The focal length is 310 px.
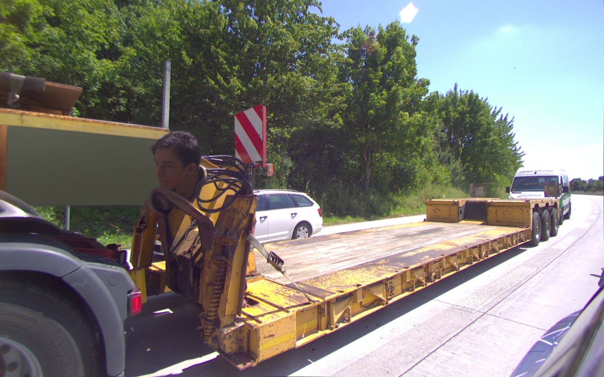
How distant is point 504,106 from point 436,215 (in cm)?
3851

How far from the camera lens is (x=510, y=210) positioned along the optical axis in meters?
8.22

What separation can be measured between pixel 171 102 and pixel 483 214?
9.44 meters

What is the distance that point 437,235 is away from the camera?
614 cm

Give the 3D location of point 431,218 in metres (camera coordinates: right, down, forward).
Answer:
(4.19, 1.03, 9.77)

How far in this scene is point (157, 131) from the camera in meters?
1.86

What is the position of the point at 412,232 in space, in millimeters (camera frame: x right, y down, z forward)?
(2430, 965, 6597)

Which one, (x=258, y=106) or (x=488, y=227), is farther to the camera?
(x=488, y=227)

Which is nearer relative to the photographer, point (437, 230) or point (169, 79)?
point (169, 79)

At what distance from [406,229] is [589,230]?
338 inches

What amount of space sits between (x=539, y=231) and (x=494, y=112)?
37127mm

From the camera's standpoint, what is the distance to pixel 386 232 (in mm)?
6617

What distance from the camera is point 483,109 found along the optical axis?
34.5 m

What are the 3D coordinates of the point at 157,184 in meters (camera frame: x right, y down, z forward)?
(-0.92, 0.00, 2.04)

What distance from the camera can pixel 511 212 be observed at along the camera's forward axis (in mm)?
8195

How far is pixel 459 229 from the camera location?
7.10 m

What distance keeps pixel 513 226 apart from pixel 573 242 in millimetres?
2336

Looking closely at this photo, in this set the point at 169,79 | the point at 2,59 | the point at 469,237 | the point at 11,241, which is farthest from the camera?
the point at 469,237

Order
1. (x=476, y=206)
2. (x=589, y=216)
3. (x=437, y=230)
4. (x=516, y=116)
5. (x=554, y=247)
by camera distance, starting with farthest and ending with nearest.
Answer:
(x=516, y=116), (x=589, y=216), (x=476, y=206), (x=554, y=247), (x=437, y=230)

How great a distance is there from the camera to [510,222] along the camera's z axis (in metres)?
8.25

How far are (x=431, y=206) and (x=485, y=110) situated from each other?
31339mm

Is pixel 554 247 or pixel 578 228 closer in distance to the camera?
pixel 554 247

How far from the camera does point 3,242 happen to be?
2.61 m
